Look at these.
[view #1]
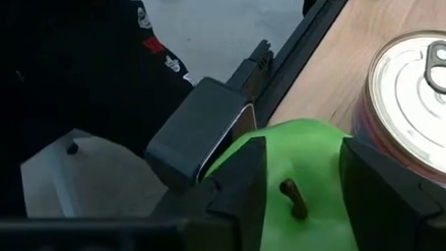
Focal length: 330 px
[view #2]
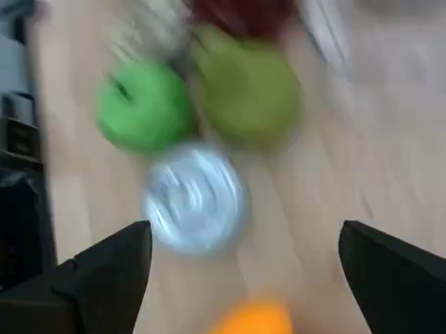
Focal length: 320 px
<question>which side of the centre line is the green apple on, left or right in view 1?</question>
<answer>right</answer>
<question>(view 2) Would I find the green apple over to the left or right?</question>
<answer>left</answer>
